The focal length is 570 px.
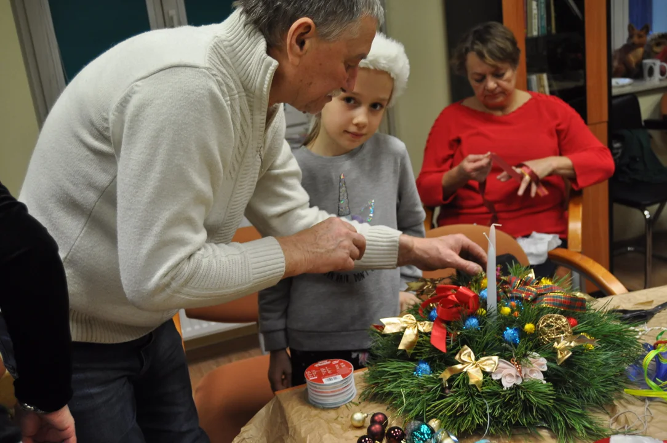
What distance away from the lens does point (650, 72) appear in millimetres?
3225

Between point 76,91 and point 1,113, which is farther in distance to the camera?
point 1,113

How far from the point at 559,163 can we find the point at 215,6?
185 cm

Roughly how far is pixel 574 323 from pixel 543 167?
1.35 m

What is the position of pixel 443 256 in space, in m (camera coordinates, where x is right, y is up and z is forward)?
(0.23, -0.07, 1.20)

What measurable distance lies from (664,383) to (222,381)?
117 cm

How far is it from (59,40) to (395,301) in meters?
2.16

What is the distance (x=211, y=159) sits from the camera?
88 cm

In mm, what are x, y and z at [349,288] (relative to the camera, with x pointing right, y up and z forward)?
(39, -166, 1402)

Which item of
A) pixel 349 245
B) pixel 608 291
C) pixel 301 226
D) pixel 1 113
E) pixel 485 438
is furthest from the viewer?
pixel 1 113

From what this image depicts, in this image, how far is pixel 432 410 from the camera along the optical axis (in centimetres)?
89

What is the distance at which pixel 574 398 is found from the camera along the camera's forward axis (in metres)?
0.88

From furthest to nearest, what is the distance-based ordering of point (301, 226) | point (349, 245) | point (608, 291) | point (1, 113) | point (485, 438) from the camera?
1. point (1, 113)
2. point (608, 291)
3. point (301, 226)
4. point (349, 245)
5. point (485, 438)

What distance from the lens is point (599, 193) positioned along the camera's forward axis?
3111 millimetres

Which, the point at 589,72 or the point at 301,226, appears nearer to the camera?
the point at 301,226

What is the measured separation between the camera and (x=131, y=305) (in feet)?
3.31

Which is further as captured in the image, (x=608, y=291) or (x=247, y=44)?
(x=608, y=291)

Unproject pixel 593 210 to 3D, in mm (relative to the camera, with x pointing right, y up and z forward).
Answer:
(1432, 63, 3135)

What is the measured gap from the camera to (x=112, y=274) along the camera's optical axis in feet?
3.19

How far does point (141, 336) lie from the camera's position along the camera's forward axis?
1.10 m

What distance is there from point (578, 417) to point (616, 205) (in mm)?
2907

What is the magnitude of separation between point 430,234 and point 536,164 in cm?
66

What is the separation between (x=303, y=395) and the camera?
1051 millimetres
